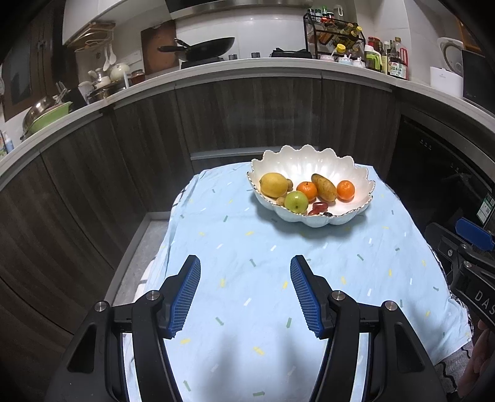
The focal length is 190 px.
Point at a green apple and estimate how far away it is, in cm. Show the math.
Location: (296, 202)
Endpoints: (284, 198), (308, 205)
Size in the image = √((308 − 284)² + (205 − 198)²) = 25 px
Real size ≈ 4.8 cm
Distance from the camera = focal length × real size ÷ size in the image = 190 × 4.8 ÷ 25 = 36.5 cm
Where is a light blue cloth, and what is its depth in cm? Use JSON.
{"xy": [247, 278], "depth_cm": 28.1}
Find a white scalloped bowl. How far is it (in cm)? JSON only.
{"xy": [309, 164], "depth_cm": 48.2}
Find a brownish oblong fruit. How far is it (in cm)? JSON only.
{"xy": [324, 187], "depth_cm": 37.0}
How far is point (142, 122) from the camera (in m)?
0.700
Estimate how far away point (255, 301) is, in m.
0.250
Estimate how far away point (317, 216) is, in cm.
28.2
